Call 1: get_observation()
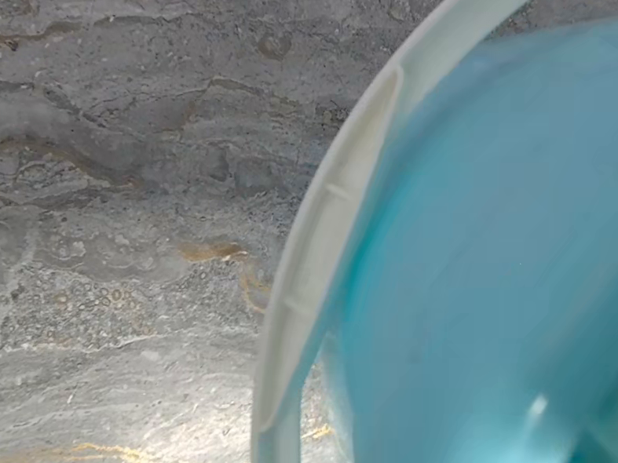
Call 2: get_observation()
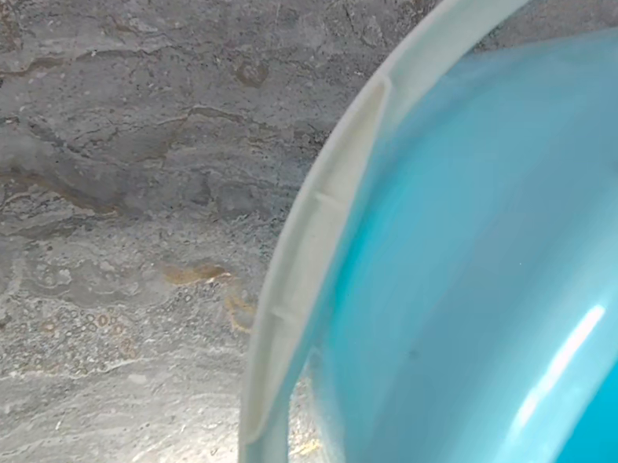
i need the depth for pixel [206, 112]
The depth is 0.236 m.

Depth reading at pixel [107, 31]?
I'd say 0.230 m.

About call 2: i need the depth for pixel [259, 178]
The depth is 0.239 m.

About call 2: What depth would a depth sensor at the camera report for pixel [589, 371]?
About 0.048 m.

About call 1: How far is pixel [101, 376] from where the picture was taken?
Roughly 0.226 m from the viewpoint.

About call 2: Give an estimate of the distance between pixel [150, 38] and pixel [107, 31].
~0.016 m

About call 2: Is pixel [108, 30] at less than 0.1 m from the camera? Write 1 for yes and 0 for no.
0

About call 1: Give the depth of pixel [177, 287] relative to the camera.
I'd say 0.227 m.

